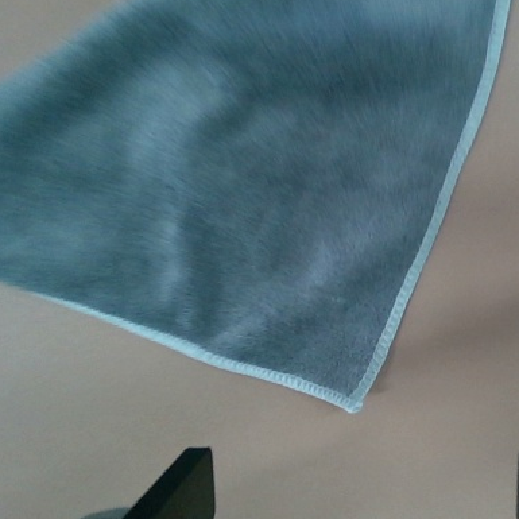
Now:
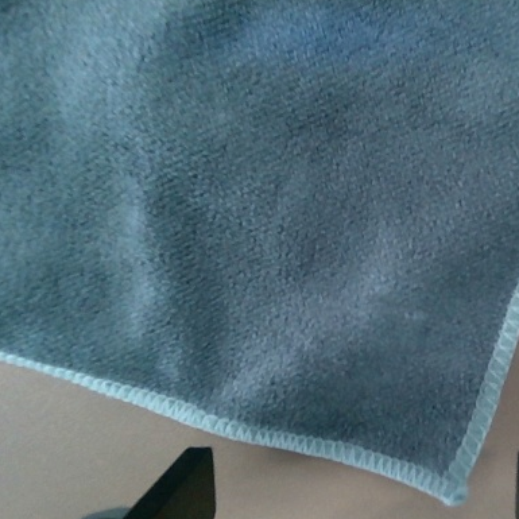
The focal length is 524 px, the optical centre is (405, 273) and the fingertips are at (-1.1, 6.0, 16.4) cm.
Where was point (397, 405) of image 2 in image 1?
[325, 353]
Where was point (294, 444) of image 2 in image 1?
[259, 373]
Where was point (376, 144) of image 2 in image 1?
[322, 196]
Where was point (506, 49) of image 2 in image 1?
[402, 147]
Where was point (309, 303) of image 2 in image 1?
[275, 288]
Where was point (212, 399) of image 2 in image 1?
[210, 342]
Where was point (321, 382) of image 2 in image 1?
[279, 336]
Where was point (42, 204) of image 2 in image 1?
[113, 215]
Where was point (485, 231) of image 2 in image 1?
[383, 253]
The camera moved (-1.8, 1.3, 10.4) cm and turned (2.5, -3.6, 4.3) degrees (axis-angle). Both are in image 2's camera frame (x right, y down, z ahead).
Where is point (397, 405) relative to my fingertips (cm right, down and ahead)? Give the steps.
In image 1: (325, 353)
Lens distortion: small
Without the rotation = (325, 353) rotated by (-2.5, 3.6, -4.3) degrees = (365, 380)
Disparity in x = 365 - 397 = -32 px
Pixels from centre = 365 - 405 = -40 px
Depth = (focal length * move right - pixels from centre * move ahead) / disparity = (524 * (-1.8) - (-40) * 10.4) / (-32) = (-943.2 - (-416)) / (-32) = -527.2 / (-32) = 16.5 cm
Right of the camera = (x - centre x) * depth / focal length = (397 - 405) * 16.5 / 524 = -0.3 cm
Down from the camera = (y - centre y) * depth / focal length = (405 - 273) * 16.5 / 524 = 4.2 cm
Offset = (right, down, depth) - fingertips = (-0.3, 4.2, 16.5) - (-1.1, 6.0, 16.4) = (0.8, -1.8, 0.1) cm
Would closing now pinch that exact spot? maybe
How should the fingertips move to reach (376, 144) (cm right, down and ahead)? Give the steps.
In image 1: (322, 196)
Lens distortion: small
Without the rotation = (322, 196) rotated by (-2.5, 3.6, -4.3) degrees = (351, 225)
Disparity in y = 225 - 144 = 81 px
Pixels from centre = 225 - 273 = -48 px
Depth = (focal length * move down - pixels from centre * move ahead) / disparity = (524 * 1.3 - (-48) * 10.4) / 81 = (681.2 - (-499.2)) / 81 = 1180.4 / 81 = 14.6 cm
Right of the camera = (x - centre x) * depth / focal length = (376 - 405) * 14.6 / 524 = -0.8 cm
Down from the camera = (y - centre y) * depth / focal length = (144 - 273) * 14.6 / 524 = -3.6 cm
Offset = (right, down, depth) - fingertips = (-0.8, -3.6, 14.6) - (-1.1, 6.0, 16.4) = (0.3, -9.6, -1.8) cm
Would closing now pinch that exact spot? no
